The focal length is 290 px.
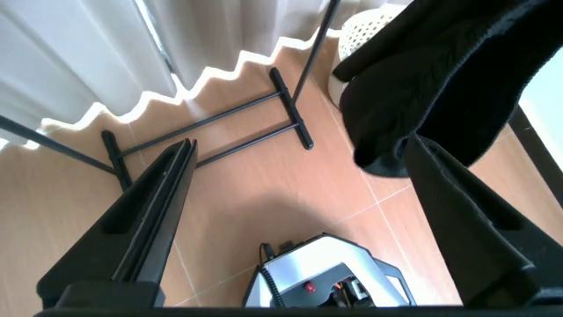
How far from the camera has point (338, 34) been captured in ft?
4.677

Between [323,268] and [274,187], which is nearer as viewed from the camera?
[323,268]

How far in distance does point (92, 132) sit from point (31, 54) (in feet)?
1.532

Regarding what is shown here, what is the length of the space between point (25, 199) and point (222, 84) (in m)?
0.894

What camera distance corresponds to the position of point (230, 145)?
1.236 meters

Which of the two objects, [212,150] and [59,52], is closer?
[59,52]

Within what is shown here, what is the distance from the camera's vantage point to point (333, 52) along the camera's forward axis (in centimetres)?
141.2

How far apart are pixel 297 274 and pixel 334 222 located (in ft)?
1.176

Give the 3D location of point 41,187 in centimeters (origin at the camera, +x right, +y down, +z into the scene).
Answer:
(-93.2, 11.9, 111.1)

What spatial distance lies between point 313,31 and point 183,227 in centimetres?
101.5

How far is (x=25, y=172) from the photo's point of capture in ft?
3.671

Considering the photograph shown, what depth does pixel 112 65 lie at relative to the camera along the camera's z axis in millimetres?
937

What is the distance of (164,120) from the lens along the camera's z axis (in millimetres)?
1228

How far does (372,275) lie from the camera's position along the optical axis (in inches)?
37.04

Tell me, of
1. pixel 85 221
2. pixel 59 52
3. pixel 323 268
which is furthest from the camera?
pixel 85 221

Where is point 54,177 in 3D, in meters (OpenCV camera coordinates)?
(-0.892, 0.079, 1.126)

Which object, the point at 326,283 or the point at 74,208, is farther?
the point at 74,208

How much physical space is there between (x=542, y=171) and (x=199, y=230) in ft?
5.352

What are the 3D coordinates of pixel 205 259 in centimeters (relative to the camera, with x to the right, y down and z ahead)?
(-29.3, 39.5, 111.7)

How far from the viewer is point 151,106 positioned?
1237 millimetres

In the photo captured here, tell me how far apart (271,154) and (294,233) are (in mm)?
346

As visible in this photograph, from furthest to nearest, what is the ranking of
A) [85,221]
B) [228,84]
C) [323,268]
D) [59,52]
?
[228,84] → [85,221] → [323,268] → [59,52]

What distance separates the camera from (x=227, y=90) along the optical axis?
4.255 ft
